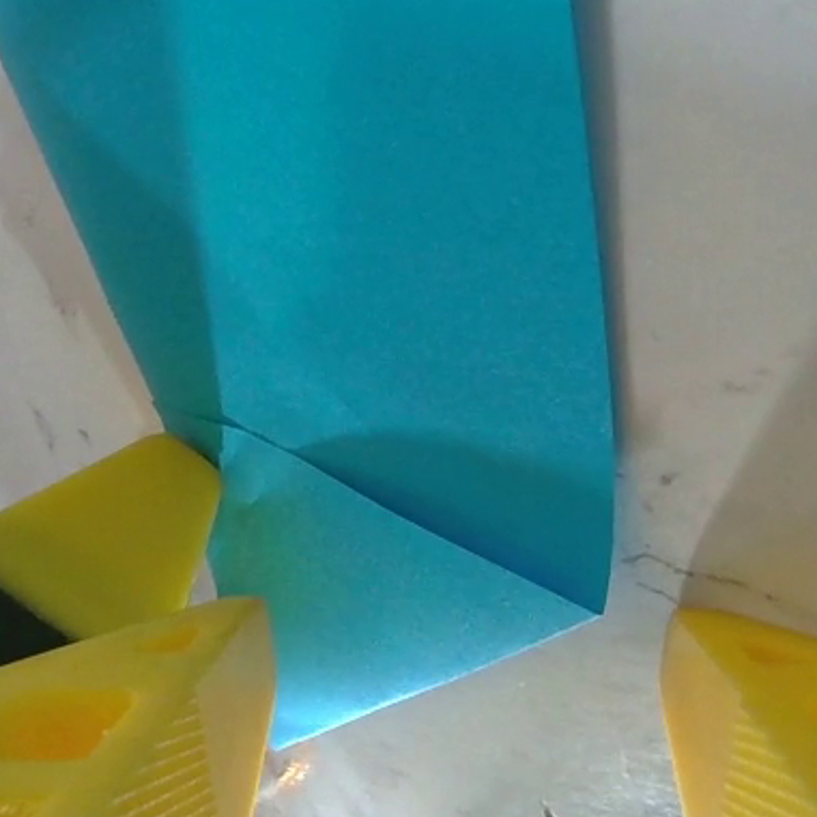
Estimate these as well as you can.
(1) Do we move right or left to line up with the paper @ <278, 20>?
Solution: Left
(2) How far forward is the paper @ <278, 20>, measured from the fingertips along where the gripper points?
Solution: 2.3 cm
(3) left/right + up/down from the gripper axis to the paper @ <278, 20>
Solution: Left 2.0 cm, then up 6.3 cm
